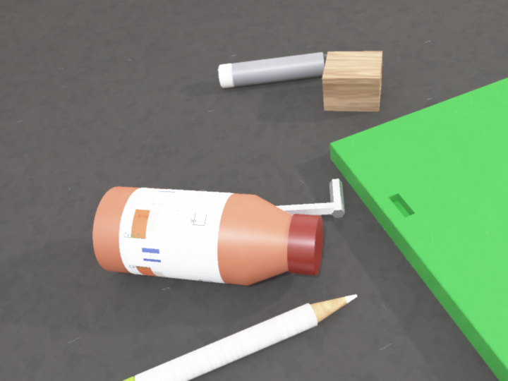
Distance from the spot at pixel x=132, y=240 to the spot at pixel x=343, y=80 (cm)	18.0
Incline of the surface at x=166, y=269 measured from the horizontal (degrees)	90
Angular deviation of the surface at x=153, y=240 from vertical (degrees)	42
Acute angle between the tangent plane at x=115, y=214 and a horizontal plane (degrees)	20
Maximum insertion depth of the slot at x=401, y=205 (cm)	0.6
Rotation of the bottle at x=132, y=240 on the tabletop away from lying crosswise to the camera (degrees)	12
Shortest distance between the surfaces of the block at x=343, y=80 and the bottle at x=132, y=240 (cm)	11.6
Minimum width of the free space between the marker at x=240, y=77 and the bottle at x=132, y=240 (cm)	13.5
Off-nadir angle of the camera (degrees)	45
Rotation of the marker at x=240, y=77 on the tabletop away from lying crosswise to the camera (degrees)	0
